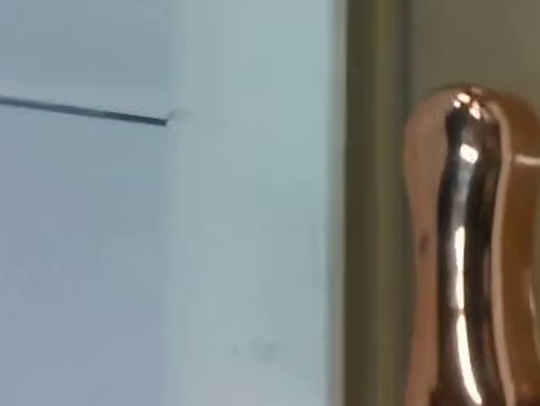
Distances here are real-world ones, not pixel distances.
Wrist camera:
**How distant is pixel x=33, y=405 from pixel x=148, y=147?**
About 11.9 cm.

**Pixel x=153, y=262 — depth?**
About 41.0 cm.

**What's nearer the camera in this picture, pixel x=6, y=59 or pixel x=133, y=384?**
Pixel x=6, y=59.

**does pixel x=90, y=337 exceed 53 cm in distance from the camera
(yes/no)**
No.

